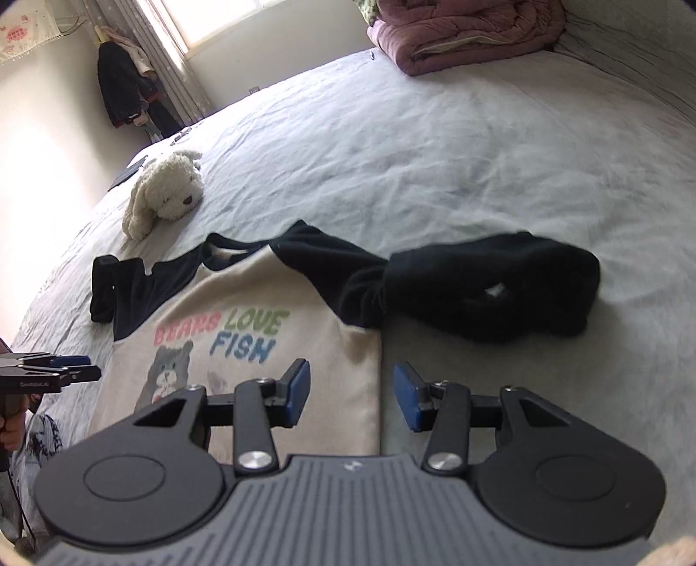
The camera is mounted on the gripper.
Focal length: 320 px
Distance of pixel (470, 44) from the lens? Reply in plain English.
Pixel (470, 44) sits about 0.592 m away.
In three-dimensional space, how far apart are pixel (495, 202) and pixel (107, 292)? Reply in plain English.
About 0.602 m.
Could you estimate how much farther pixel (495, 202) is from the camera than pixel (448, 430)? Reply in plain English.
Pixel (495, 202) is farther by 0.233 m.
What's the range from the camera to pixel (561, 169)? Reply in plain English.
About 0.292 m.
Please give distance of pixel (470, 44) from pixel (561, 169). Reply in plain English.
Best guess: 0.563 m.
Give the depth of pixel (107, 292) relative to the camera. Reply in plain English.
The camera is 0.452 m from pixel (107, 292).
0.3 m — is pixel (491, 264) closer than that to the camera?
Yes
